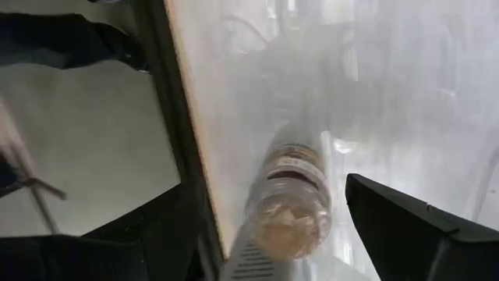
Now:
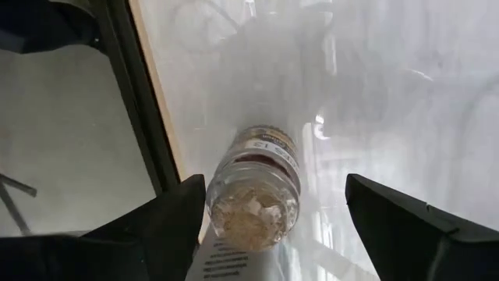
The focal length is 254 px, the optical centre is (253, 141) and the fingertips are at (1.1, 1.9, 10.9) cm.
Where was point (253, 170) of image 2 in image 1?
[286, 185]
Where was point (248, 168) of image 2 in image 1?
[282, 183]
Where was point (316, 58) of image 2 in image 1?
[338, 73]
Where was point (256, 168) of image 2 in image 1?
[289, 184]
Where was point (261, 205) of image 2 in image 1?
[295, 217]
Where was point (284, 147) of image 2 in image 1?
[312, 162]
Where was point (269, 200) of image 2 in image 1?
[302, 212]
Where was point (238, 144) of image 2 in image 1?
[271, 162]
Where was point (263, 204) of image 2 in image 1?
[296, 216]
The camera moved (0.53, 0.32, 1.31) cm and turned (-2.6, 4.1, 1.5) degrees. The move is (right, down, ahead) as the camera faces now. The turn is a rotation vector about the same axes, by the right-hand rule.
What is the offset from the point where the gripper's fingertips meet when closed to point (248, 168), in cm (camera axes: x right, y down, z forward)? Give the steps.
In image 1: (282, 183)
Lens distortion: small, but the parallax is too slight for a reliable depth
Estimated depth ≈ 10.4 cm
Right of the camera = (x − centre x) × depth / focal length = (248 − 253) × 10.4 / 254 = -0.2 cm
Down from the camera = (y − centre y) × depth / focal length = (168 − 141) × 10.4 / 254 = 1.1 cm
Offset = (right, down, depth) − fingertips = (-0.2, 1.1, 10.4) − (1.1, 1.9, 10.9) = (-1.3, -0.8, -0.5) cm
Between the fingers? yes
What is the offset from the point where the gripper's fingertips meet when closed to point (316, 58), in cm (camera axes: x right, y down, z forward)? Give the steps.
In image 1: (338, 73)
Lens distortion: small
Corrected for the turn = (338, 73) rotated by (2.6, -4.1, -1.5) degrees = (317, 60)
Parallax in y = 60 − 58 = 2 px, too small to triangulate
Estimated depth ≈ 13.0 cm
Right of the camera = (x − centre x) × depth / focal length = (316 − 253) × 13.0 / 254 = 3.2 cm
Down from the camera = (y − centre y) × depth / focal length = (58 − 141) × 13.0 / 254 = -4.2 cm
Offset = (right, down, depth) − fingertips = (3.2, -4.2, 13.0) − (1.1, 1.9, 10.9) = (2.1, -6.1, 2.1) cm
Between the fingers? no
